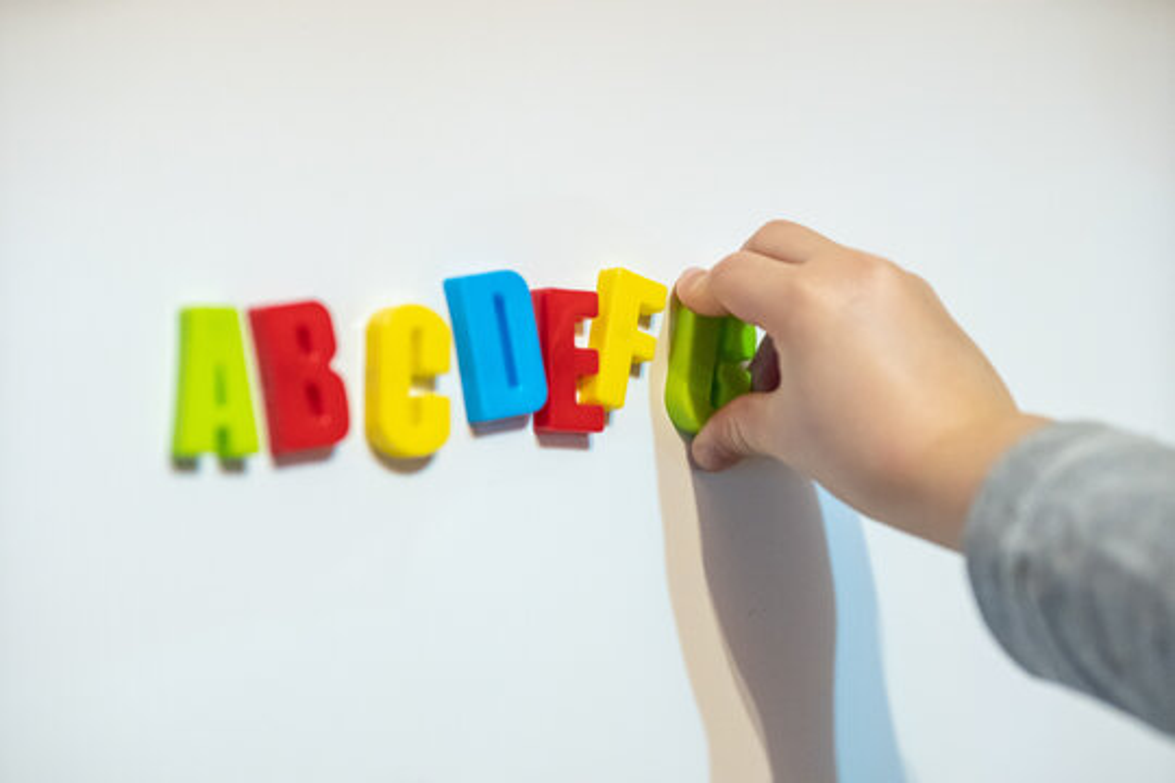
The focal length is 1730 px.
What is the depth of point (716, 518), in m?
0.570
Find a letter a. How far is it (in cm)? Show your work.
Position in the image: (212, 388)
Edge pixels: (209, 307), (220, 457)
Size in pixels = √((220 − 209)² + (457 − 307)²) = 150 px
Real size ≈ 4.0 cm
Depth = focal length × real size ÷ size in pixels = 1730 × 4.0 ÷ 150 = 46.1 cm
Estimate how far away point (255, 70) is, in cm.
47.5
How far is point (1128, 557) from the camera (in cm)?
39.6
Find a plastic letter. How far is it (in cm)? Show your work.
Position in the image: (299, 377)
Edge pixels: (286, 305), (310, 449)
Size in pixels = √((310 − 286)² + (449 − 305)²) = 146 px
Real size ≈ 4.0 cm
Depth = focal length × real size ÷ size in pixels = 1730 × 4.0 ÷ 146 = 47.4 cm
